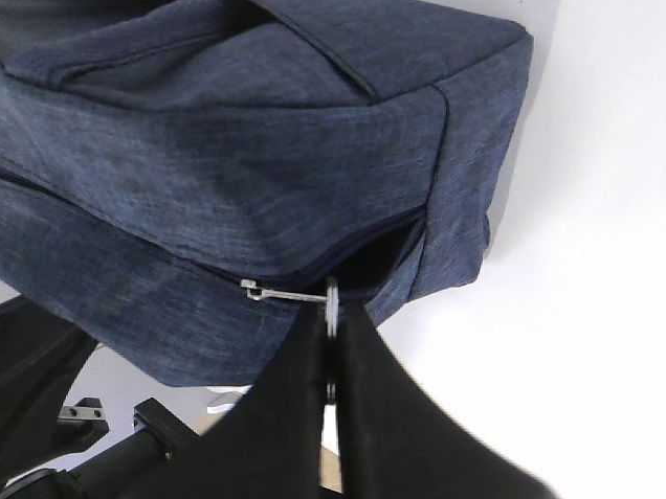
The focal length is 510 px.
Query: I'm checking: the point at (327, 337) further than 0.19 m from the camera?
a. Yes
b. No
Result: b.
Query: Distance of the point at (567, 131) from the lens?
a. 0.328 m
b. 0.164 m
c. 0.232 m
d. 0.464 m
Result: c.
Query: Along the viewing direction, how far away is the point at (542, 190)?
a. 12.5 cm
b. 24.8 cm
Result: b.
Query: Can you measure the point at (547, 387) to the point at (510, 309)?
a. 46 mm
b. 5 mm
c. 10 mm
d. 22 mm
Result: a.
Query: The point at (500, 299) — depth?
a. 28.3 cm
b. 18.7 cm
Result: a.
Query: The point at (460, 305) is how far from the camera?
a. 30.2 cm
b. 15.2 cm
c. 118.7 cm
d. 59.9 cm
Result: a.
